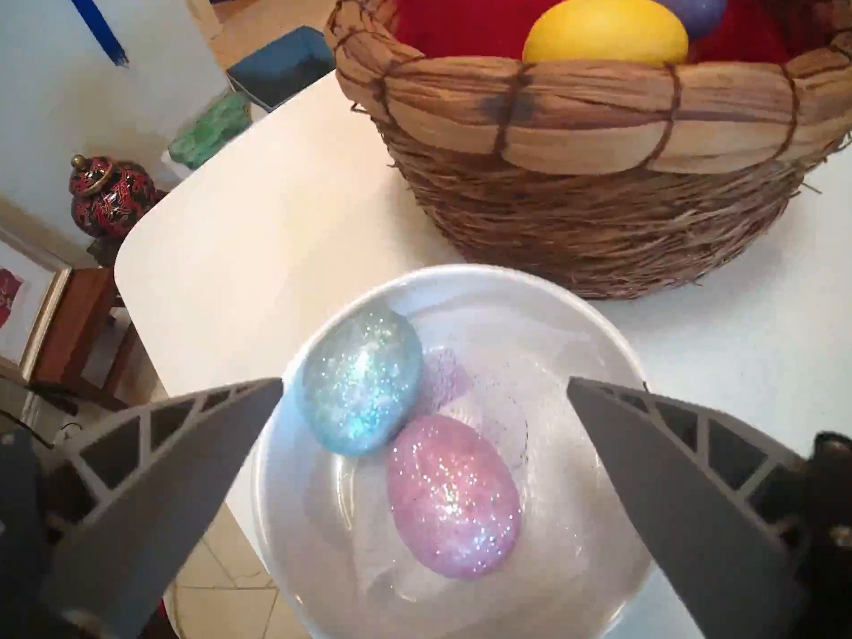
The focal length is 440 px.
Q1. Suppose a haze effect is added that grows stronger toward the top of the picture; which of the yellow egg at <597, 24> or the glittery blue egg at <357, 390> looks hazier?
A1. the yellow egg

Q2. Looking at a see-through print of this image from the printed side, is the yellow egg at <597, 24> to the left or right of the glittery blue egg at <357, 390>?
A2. right

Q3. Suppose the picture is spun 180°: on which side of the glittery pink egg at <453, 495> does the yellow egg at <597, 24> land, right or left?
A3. left

